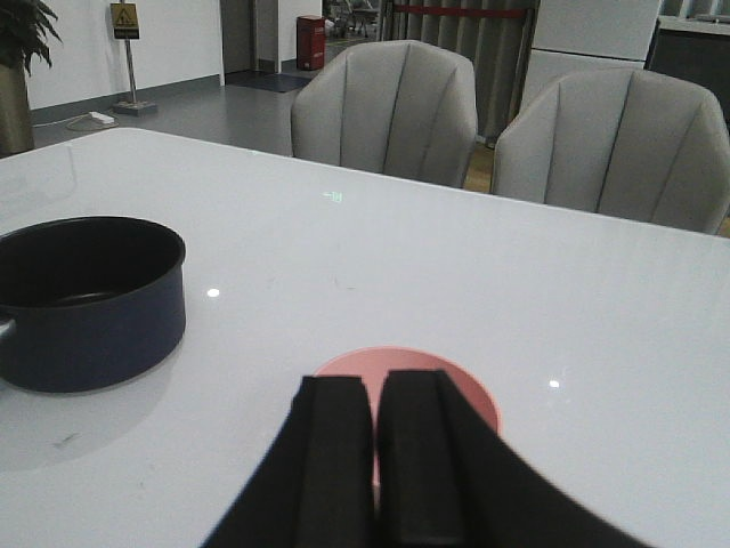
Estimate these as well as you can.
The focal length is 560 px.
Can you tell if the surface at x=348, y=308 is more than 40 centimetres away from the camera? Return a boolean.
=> True
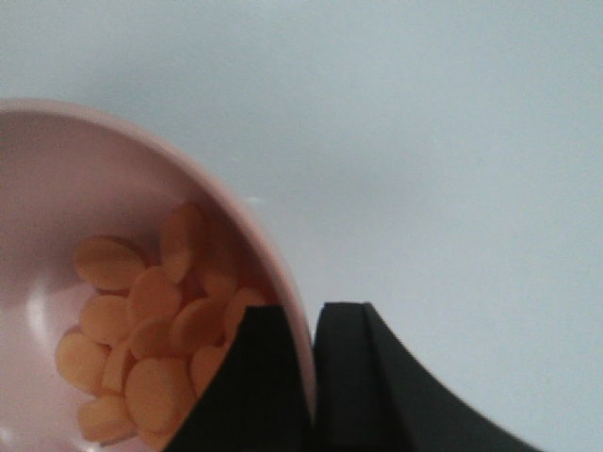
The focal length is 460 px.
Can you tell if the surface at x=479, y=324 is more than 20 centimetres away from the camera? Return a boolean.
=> True
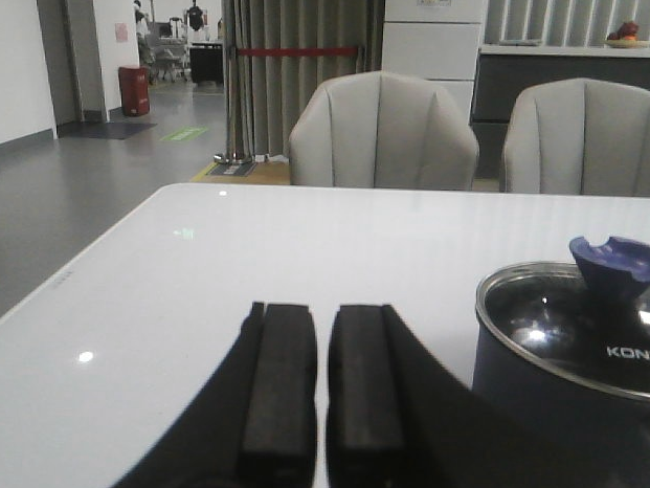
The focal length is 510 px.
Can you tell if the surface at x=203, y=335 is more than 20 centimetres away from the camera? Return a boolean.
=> True
